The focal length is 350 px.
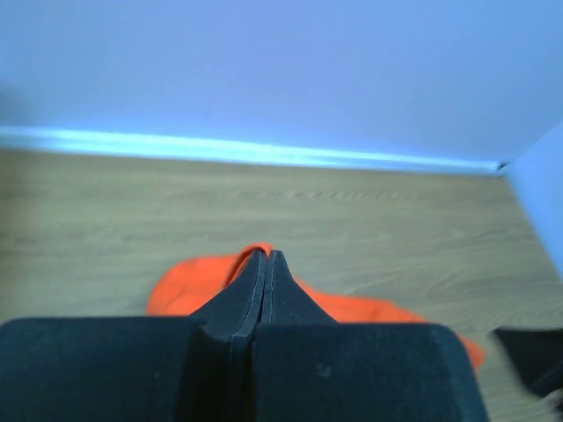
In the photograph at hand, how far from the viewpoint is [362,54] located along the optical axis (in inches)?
18.60

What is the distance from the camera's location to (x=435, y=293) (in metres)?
0.540

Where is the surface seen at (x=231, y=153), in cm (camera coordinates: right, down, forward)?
(-8.7, -10.3, 57.4)

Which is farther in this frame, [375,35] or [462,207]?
[462,207]

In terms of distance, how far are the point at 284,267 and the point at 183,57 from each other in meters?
0.407

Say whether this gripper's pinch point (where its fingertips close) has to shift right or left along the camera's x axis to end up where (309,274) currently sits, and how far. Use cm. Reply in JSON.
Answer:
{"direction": "right", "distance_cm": 4.3}

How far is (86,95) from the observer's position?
46.3 centimetres

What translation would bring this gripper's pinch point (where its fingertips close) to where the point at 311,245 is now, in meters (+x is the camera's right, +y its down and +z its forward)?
(0.049, 0.028, 0.374)

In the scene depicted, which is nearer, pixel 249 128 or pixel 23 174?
pixel 23 174

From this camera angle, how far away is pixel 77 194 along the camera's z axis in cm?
46.4

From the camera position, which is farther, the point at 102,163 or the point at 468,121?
the point at 468,121

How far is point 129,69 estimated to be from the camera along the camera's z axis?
1.444 ft

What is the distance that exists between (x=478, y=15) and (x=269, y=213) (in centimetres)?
39.0

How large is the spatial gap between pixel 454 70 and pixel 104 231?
0.556m

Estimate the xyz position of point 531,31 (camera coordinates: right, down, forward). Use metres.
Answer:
(0.349, -0.259, 0.480)

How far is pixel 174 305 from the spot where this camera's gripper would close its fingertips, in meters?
0.299

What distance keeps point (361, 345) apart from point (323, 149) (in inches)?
24.30

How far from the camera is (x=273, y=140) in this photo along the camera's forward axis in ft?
1.946

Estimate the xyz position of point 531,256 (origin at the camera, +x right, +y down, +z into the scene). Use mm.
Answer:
(466, 77, 640)

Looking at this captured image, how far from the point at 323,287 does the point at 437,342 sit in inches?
18.54

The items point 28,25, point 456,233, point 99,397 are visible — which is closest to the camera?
point 99,397

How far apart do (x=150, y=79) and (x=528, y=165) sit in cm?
76.2

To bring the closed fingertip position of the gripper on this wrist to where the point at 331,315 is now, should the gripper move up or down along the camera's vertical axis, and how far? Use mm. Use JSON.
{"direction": "down", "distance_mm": 116}

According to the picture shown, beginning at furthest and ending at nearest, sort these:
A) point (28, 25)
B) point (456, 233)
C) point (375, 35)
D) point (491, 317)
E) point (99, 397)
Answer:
point (456, 233)
point (491, 317)
point (375, 35)
point (28, 25)
point (99, 397)

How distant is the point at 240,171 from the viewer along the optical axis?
21.96 inches

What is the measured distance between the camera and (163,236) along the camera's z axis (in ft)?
1.532

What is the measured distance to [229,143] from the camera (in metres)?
0.581
